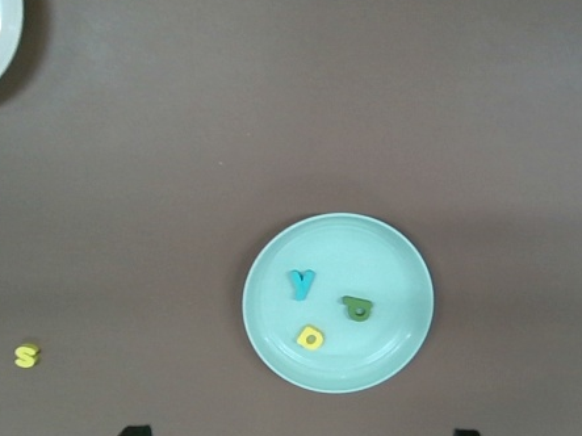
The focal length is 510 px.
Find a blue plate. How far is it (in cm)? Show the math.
Pixel: (333, 344)
Endpoints: (243, 303), (432, 303)
Span in the image = 432 - 243 = 189 px
Real span ≈ 19.7 cm
Distance = focal length · real span / span in the image = 510 · 19.7 / 189 = 53.2 cm
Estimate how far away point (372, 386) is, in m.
0.556
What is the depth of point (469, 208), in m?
0.535
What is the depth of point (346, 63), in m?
0.492
